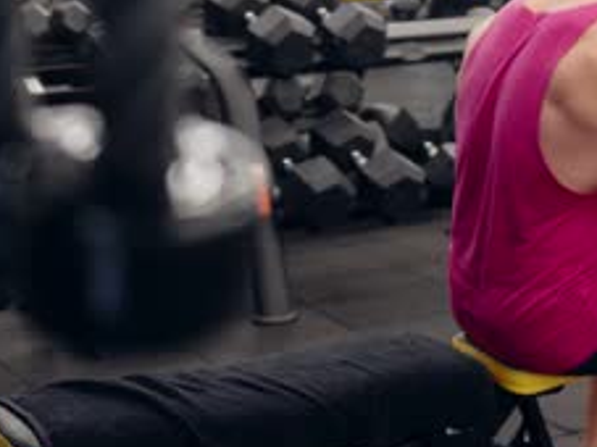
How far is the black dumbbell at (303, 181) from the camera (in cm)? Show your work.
Edges: (286, 122), (286, 227)
Actual size ≈ 28.0 cm
Size in the image = 227 − 122 = 105 px
Focal length ≈ 1550 px
Depth = focal length × actual size ÷ size in the image = 1550 × 28.0 ÷ 105 = 413.3 cm
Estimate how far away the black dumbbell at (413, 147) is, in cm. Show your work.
Edges: (370, 103), (449, 204)
Actual size ≈ 38.1 cm
Size in the image = √((449 − 370)² + (204 − 103)²) = 128 px
Depth = focal length × actual size ÷ size in the image = 1550 × 38.1 ÷ 128 = 461.4 cm
